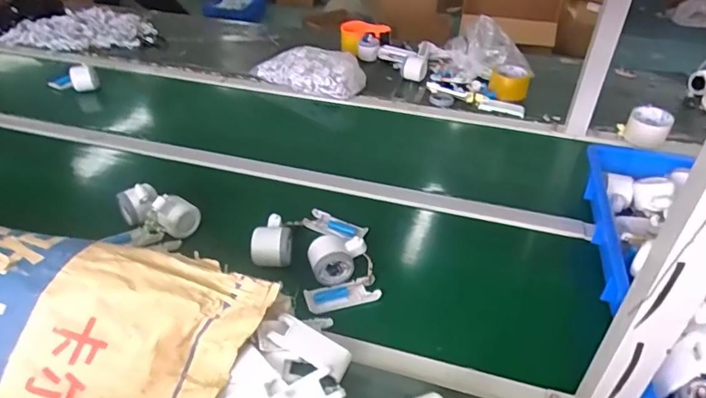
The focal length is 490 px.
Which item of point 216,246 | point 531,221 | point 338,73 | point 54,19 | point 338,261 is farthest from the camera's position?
point 54,19

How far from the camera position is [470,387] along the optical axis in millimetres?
592

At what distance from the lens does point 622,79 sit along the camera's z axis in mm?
1420

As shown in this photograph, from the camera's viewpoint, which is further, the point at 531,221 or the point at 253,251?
the point at 531,221

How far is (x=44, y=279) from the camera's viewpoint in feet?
1.739

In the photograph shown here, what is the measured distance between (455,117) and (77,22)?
1.306 metres

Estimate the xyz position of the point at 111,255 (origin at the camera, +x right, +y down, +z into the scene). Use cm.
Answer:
(-27.4, 6.3, 55.8)

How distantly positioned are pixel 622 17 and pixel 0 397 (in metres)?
1.133

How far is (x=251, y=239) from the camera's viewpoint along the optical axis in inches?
28.91

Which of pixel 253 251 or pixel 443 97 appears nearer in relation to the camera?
pixel 253 251

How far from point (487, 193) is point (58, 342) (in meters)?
1.032

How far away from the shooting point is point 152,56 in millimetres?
1560

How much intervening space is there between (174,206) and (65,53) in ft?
3.478

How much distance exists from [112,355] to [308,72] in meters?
0.898

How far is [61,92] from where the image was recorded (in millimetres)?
1398

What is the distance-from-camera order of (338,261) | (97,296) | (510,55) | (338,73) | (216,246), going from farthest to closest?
(510,55) > (338,73) > (216,246) > (338,261) > (97,296)

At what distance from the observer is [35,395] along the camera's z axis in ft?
1.694

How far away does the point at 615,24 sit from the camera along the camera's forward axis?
957 mm

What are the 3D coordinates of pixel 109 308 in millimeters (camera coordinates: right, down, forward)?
(-261, 117, 526)

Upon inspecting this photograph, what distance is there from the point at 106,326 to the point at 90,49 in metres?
1.318

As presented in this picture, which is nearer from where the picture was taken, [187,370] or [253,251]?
[187,370]

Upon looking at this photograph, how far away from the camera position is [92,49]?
154.2cm

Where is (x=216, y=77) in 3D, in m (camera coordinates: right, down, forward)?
(-0.399, -0.355, 1.437)
